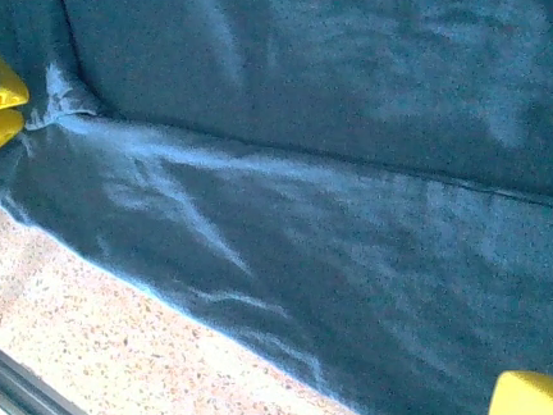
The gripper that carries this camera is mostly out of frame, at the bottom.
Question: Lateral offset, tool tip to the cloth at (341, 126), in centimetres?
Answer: Roughly 5.3 centimetres right for the cloth at (341, 126).

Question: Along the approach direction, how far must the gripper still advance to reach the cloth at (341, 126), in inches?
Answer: 7.2 inches along the approach axis.

